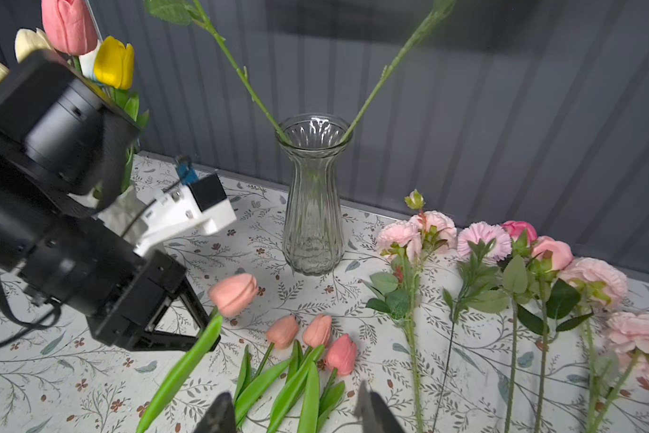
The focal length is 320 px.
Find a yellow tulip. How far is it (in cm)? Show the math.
Pixel: (115, 59)
Endpoints: (109, 85), (120, 42)
Apparent size = √((120 − 109)² + (85 − 42)²) = 44 px
Real size ≈ 4.2 cm
Depth = focal length × real size ÷ apparent size = 320 × 4.2 ÷ 44 = 30.5 cm
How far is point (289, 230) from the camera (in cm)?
47.8
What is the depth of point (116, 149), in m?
0.200
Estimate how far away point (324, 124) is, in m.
0.424
